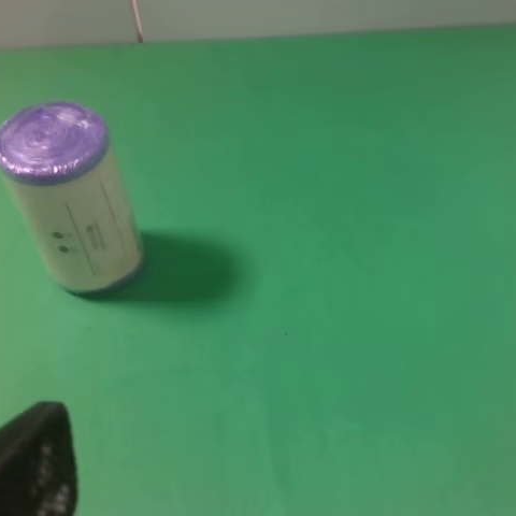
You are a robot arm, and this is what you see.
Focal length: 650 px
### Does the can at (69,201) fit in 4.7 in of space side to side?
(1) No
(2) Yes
2

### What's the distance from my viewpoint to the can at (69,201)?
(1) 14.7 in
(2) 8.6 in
1

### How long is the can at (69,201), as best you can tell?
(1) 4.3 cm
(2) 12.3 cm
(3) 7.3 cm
2

